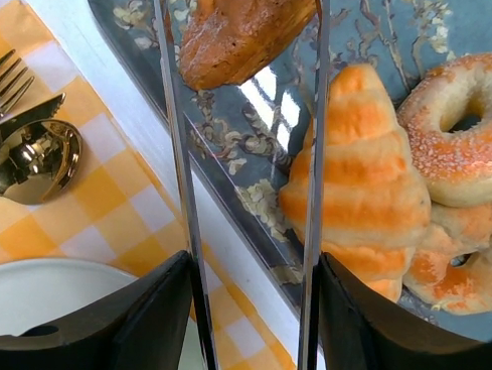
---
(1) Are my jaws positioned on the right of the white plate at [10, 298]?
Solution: Yes.
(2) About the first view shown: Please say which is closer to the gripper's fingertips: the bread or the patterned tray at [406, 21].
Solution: The bread.
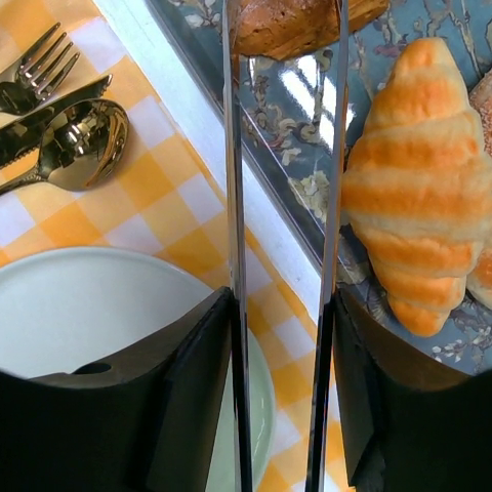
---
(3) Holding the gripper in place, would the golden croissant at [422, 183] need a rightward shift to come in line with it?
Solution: No.
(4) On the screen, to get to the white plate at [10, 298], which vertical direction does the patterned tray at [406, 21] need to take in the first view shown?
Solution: Down.
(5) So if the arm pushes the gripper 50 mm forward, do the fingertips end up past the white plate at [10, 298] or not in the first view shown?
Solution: Yes.
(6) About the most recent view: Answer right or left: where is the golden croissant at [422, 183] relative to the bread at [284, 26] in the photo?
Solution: Right.
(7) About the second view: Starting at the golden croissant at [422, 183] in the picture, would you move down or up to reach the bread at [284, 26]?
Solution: Up.
